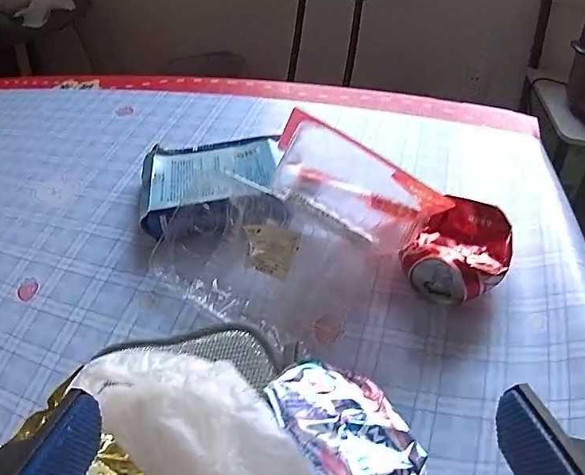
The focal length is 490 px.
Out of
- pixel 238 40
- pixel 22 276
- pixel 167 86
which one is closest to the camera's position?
pixel 22 276

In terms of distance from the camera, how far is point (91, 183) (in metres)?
0.544

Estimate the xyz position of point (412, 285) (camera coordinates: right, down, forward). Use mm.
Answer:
(99, 39, 395)

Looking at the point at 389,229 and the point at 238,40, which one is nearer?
the point at 389,229

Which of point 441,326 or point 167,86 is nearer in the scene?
point 441,326

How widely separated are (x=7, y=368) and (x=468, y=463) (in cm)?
38.7

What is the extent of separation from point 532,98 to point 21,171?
4.502 ft

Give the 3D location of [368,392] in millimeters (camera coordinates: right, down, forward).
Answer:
(52, 107, 323)

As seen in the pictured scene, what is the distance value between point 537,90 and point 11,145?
1.287 meters

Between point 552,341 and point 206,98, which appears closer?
point 552,341

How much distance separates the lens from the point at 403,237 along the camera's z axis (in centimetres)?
38.4

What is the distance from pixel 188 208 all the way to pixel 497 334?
0.958 feet

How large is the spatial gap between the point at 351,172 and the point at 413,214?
61mm

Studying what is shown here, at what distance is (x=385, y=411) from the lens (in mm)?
311

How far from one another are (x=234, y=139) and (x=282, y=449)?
45.8 centimetres

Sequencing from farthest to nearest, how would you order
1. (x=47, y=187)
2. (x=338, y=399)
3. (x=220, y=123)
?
(x=220, y=123)
(x=47, y=187)
(x=338, y=399)

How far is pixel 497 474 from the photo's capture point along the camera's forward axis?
28.9 centimetres

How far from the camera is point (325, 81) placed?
149.5 centimetres

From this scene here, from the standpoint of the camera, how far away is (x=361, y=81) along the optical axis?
1495 mm

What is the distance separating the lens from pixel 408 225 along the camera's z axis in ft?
1.280

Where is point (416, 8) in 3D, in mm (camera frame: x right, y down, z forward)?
(359, -666, 1278)

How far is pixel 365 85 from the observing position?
150.2 centimetres

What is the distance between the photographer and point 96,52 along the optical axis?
1.486 m
